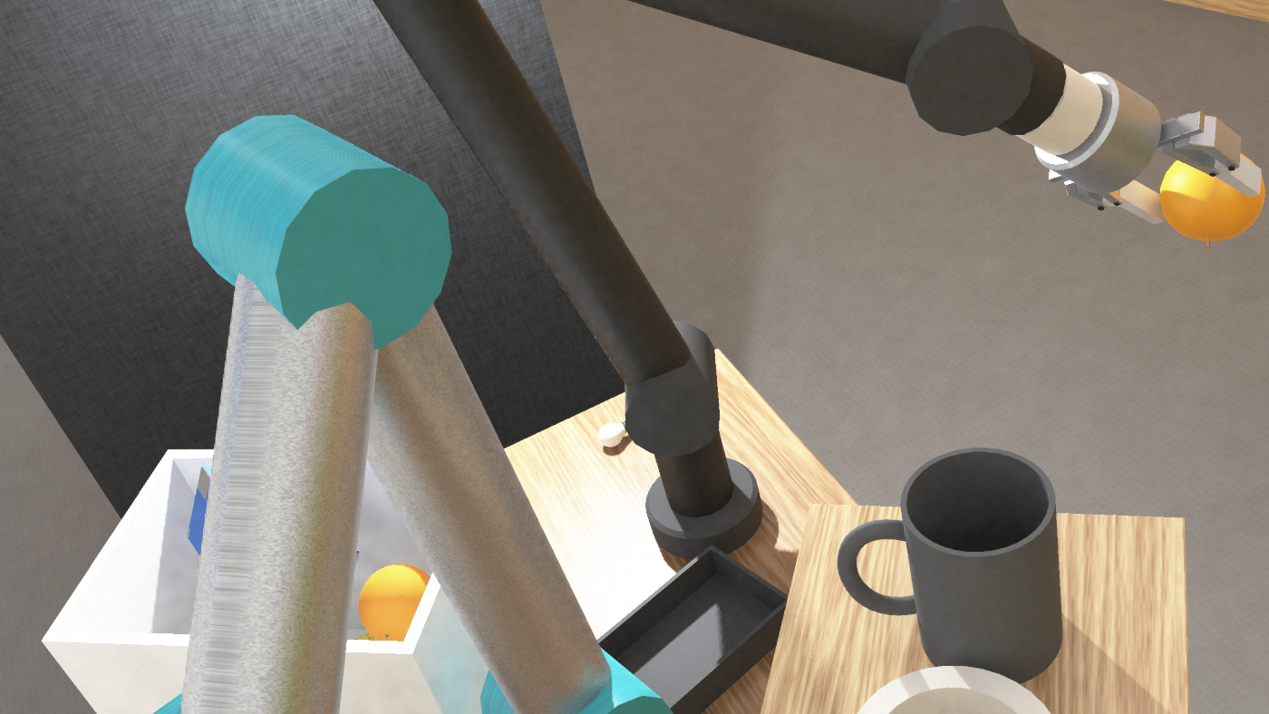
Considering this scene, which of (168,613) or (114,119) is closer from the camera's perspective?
(168,613)

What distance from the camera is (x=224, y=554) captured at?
23.43 inches

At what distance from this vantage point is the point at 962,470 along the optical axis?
701 millimetres

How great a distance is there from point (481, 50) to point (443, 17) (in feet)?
0.118

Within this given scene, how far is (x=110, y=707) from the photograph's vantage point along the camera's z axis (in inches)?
41.12

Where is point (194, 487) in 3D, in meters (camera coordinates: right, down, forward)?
(-0.370, 0.110, 1.157)

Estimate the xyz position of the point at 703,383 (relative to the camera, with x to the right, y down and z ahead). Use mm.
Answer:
(56, 22, 1114)

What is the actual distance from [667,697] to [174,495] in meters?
0.439

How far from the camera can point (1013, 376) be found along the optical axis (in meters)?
2.475

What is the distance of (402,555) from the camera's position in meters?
1.157

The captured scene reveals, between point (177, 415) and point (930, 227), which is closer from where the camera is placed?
point (177, 415)

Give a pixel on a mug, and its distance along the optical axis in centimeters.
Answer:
(973, 590), 65.5 centimeters

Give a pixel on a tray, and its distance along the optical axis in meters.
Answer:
(699, 631), 1.150 meters

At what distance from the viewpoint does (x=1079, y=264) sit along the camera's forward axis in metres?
2.679

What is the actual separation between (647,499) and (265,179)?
68.3cm

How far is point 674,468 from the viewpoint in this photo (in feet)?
3.857

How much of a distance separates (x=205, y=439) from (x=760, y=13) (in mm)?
1041

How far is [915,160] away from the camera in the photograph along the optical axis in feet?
10.142

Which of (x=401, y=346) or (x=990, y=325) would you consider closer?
(x=401, y=346)
